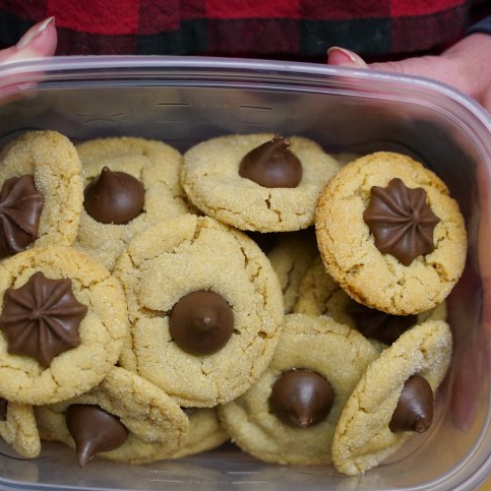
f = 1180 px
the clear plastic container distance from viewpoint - 410 millimeters
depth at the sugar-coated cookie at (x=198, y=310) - 379 millimeters
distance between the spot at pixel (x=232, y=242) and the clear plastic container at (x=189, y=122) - 48 millimeters
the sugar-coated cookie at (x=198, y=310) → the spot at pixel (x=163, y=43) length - 90 millimeters
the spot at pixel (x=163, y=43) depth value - 393 millimeters
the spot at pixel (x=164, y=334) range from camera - 389 millimeters
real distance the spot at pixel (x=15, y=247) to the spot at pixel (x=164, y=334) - 56 millimeters
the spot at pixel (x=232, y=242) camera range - 391 millimeters
